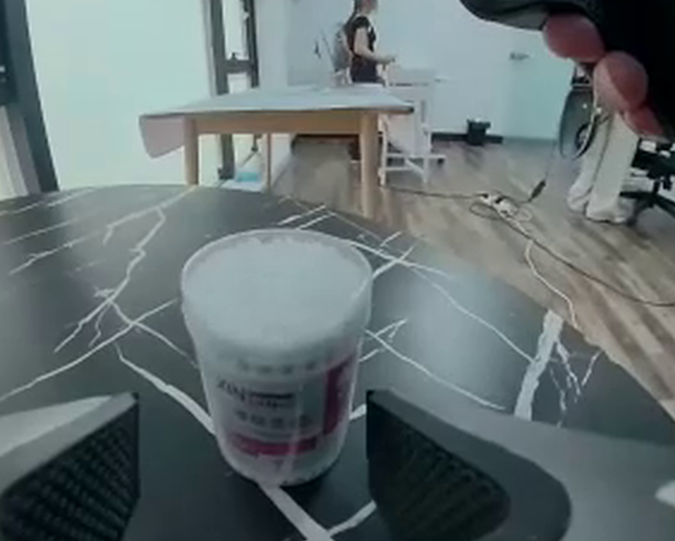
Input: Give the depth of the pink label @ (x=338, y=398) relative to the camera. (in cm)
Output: It's 10.9 cm away.
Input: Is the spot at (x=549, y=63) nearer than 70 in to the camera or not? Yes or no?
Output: No
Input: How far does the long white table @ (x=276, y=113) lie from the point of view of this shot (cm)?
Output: Around 92.1 cm.
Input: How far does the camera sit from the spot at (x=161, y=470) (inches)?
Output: Somewhere near 4.7 in.
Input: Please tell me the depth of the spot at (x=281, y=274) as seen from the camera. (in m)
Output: The depth is 0.105 m.
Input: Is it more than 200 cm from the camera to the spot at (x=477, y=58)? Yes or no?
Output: Yes
